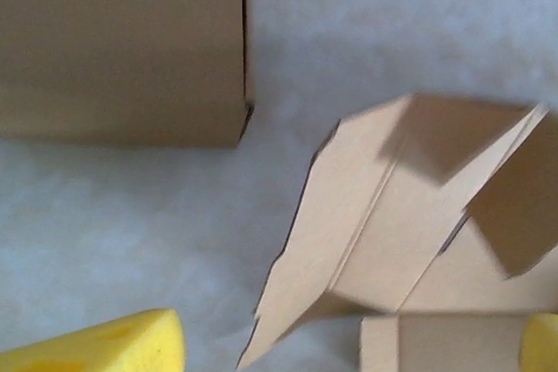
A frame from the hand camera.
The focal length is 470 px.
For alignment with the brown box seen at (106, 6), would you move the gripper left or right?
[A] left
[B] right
[A]
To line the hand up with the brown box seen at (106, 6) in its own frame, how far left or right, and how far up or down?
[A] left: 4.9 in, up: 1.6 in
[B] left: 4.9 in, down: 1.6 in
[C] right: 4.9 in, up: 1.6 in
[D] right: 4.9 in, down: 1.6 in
[A]
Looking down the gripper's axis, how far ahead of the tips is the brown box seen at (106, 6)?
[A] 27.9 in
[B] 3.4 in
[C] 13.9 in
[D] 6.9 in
[D]
